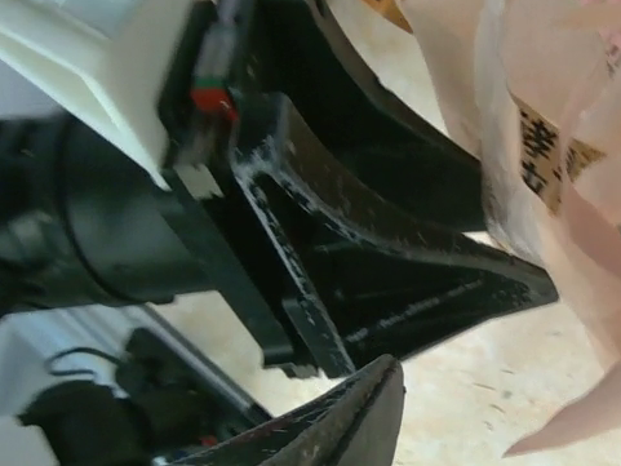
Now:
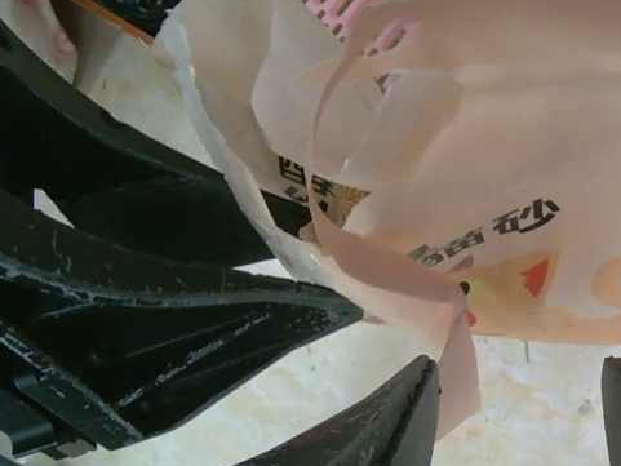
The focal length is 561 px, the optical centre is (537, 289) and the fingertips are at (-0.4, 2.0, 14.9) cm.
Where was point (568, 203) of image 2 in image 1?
out of view
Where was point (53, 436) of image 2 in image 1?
[292, 357]
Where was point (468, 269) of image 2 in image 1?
out of view
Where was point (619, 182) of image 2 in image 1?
out of view
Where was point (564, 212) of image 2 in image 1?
out of view
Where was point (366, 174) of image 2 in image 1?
[602, 134]
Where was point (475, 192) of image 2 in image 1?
out of view
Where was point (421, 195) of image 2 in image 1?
out of view
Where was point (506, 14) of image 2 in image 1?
out of view
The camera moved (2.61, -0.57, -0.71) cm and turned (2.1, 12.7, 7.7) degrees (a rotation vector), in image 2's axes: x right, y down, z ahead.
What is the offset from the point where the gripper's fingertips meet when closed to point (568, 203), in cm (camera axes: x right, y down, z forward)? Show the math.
In image 1: out of view, so can't triangulate
Depth by eye ≈ 20.9 cm
Right of the camera = (x - centre x) · depth / focal length = (568 - 537) · 20.9 / 561 = 1.2 cm
Down from the camera = (y - centre y) · depth / focal length = (203 - 289) · 20.9 / 561 = -3.2 cm
Offset = (right, down, depth) - fingertips = (1.2, -3.2, 20.9) - (-0.4, 2.0, 14.9) = (1.6, -5.2, 6.0) cm
Between the fingers? no
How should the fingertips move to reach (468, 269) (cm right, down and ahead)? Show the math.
In image 1: out of view, so can't triangulate
Depth by eye ≈ 25.7 cm
Right of the camera = (x - centre x) · depth / focal length = (468 - 537) · 25.7 / 561 = -3.2 cm
Down from the camera = (y - centre y) · depth / focal length = (269 - 289) · 25.7 / 561 = -0.9 cm
Offset = (right, down, depth) - fingertips = (-3.2, -0.9, 25.7) - (-0.4, 2.0, 14.9) = (-2.8, -2.9, 10.8) cm
Between the fingers? no
